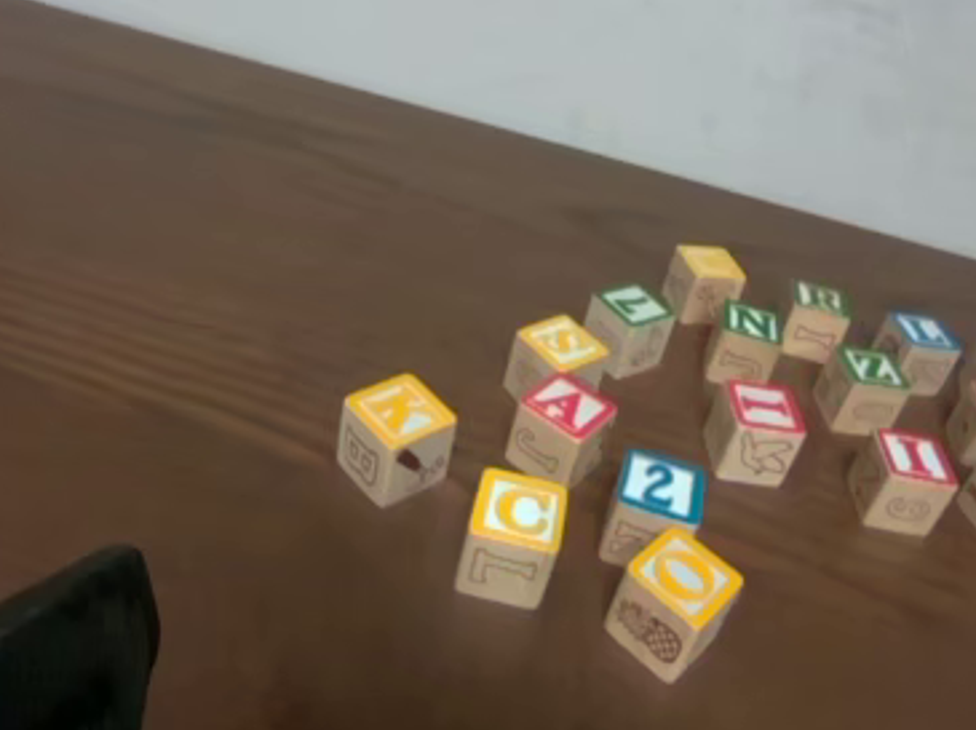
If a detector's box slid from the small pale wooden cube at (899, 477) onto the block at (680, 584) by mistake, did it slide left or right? left
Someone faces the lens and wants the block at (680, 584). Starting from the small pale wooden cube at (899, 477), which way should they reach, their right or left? right
